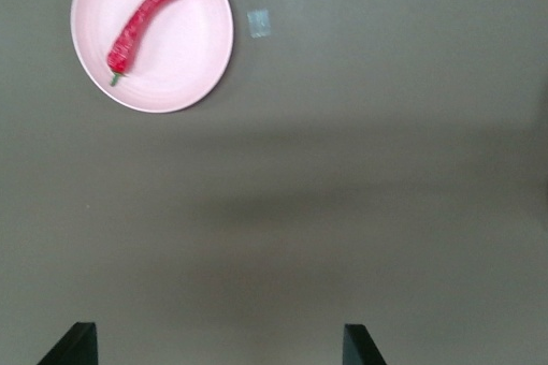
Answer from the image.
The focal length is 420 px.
Q: Is the fingertip distance to the pink plate at (186,46) shorter than 230 mm?
A: No
